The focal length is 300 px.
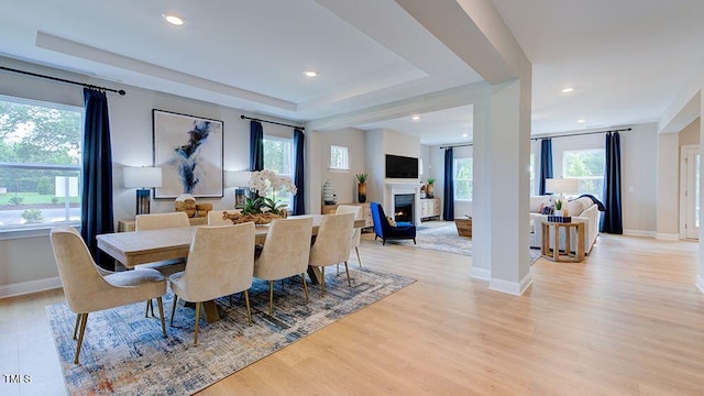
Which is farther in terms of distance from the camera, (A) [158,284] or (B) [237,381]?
(A) [158,284]

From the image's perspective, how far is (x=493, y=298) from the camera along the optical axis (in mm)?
3268

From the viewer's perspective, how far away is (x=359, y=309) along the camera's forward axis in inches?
119

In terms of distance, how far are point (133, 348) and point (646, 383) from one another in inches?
137

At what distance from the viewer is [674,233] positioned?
6.47 m

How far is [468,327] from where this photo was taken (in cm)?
263

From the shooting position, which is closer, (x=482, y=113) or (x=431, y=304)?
(x=431, y=304)

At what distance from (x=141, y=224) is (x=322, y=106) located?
3085 millimetres

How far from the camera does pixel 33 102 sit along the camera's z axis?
346 cm

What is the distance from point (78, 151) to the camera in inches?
150

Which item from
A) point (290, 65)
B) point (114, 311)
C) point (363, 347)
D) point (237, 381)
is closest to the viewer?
point (237, 381)

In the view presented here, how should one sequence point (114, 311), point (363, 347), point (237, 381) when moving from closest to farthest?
point (237, 381) → point (363, 347) → point (114, 311)

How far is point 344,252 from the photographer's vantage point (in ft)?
11.7

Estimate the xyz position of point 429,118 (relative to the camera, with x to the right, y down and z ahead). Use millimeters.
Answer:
(1647, -1693, 6469)

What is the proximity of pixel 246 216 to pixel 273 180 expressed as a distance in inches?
18.8

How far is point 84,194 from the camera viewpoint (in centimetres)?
369

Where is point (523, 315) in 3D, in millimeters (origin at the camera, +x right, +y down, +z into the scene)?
(1608, 1101, 2863)

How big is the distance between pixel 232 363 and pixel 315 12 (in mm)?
2766

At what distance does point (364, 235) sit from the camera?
23.9 ft

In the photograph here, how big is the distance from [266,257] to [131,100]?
3.15 meters

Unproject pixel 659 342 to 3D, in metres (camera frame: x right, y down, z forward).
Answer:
(2.39, 1.12, 2.37)

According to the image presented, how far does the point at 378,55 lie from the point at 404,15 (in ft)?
3.47

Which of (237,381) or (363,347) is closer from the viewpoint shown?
(237,381)
